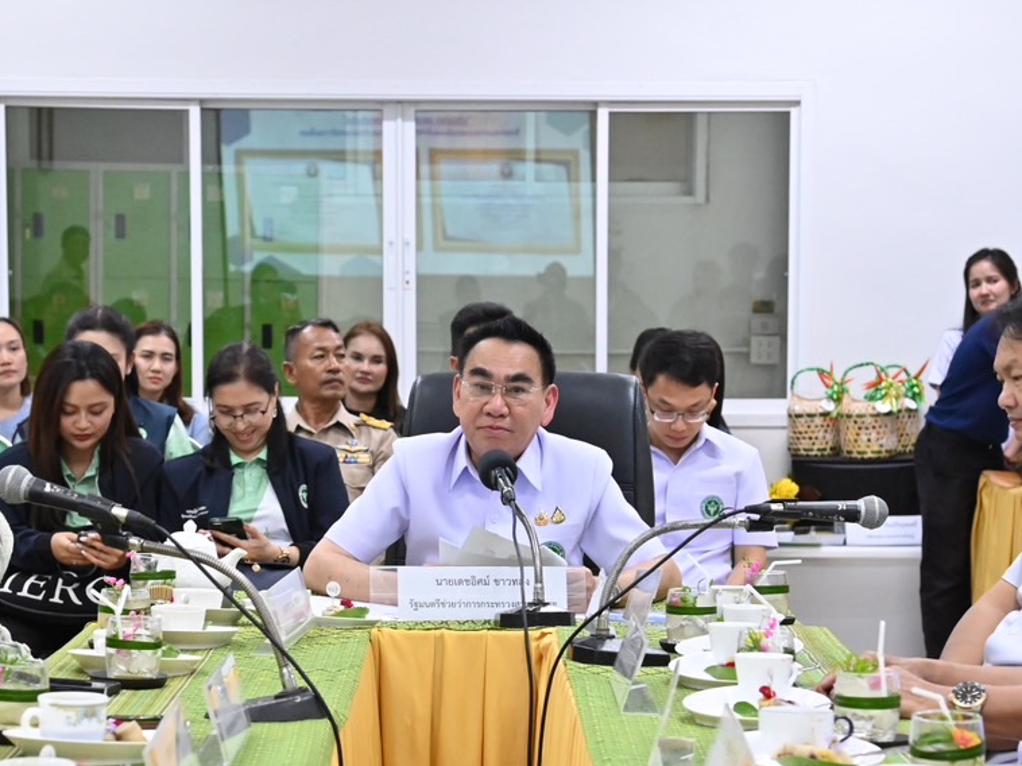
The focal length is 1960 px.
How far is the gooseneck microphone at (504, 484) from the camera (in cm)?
342.2
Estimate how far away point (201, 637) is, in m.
3.230
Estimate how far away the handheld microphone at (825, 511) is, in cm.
262.1
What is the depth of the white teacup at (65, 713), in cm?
232.2
